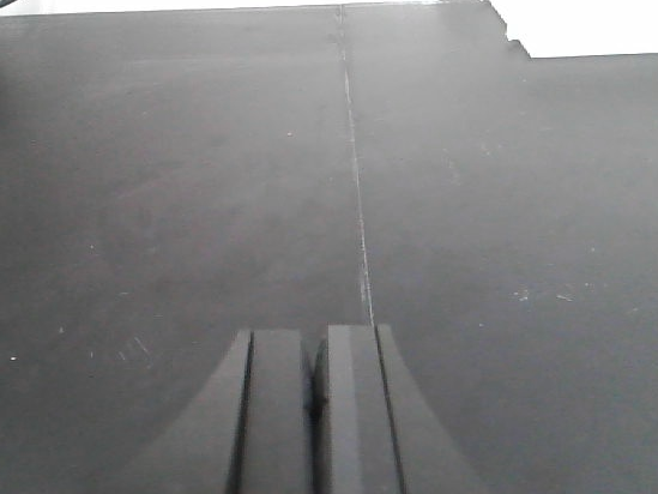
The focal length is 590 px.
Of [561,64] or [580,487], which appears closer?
[580,487]

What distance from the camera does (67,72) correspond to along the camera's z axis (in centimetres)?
59.0

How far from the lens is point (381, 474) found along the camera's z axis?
0.08m

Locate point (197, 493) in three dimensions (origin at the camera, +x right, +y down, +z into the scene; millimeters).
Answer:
(-16, 30, 75)

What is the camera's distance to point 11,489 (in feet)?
0.80

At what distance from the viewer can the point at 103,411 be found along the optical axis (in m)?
0.27

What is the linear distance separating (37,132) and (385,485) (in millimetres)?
498

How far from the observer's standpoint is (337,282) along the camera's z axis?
0.34m

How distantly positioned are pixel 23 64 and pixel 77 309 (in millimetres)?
409

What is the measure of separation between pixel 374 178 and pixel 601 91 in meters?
0.24

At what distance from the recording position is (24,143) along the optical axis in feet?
1.56

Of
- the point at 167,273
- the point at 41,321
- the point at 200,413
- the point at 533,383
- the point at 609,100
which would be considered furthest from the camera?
the point at 609,100

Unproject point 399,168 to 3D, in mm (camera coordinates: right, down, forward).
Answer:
(52, -57, 430)

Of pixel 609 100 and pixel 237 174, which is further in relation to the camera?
pixel 609 100

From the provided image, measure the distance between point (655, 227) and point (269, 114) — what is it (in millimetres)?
303

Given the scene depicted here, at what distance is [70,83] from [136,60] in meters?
0.08

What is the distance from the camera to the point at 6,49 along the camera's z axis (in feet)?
2.11

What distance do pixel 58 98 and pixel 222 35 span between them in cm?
20.6

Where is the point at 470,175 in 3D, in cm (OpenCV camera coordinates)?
(10.0, -5.1, 42.0)

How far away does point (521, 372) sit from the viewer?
0.937ft

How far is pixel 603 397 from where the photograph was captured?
0.27m

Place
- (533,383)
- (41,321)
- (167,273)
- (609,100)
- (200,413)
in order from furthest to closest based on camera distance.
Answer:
(609,100) → (167,273) → (41,321) → (533,383) → (200,413)

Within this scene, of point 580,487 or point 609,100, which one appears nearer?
point 580,487
